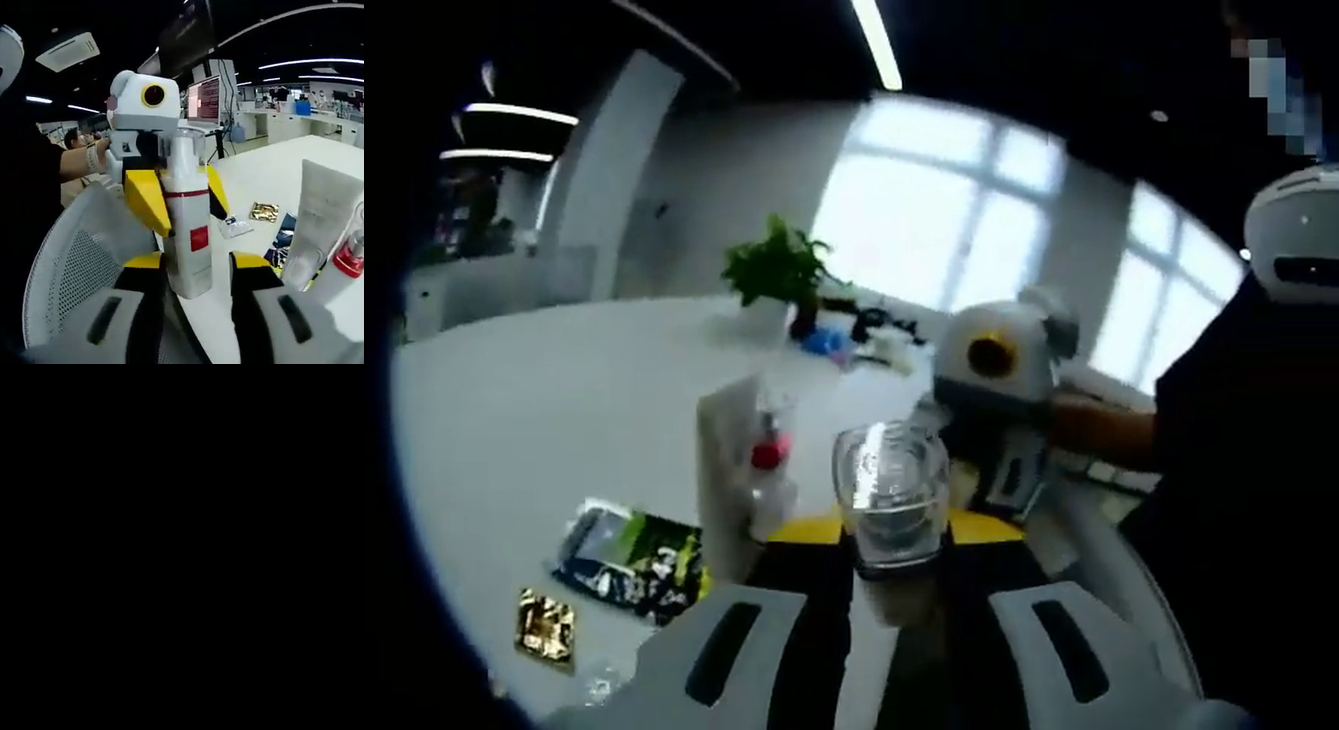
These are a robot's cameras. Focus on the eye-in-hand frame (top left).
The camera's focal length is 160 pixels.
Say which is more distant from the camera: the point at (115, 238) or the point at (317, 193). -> The point at (115, 238).
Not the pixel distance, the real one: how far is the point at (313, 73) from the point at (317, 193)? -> 574.4 centimeters.
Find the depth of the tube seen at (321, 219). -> 9.0 centimeters.
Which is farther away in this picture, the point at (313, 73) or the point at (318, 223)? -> The point at (313, 73).
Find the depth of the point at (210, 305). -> 17.2 centimeters.
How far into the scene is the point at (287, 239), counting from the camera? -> 23.0 centimeters.
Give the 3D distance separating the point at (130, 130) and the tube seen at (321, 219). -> 20.6 centimeters.
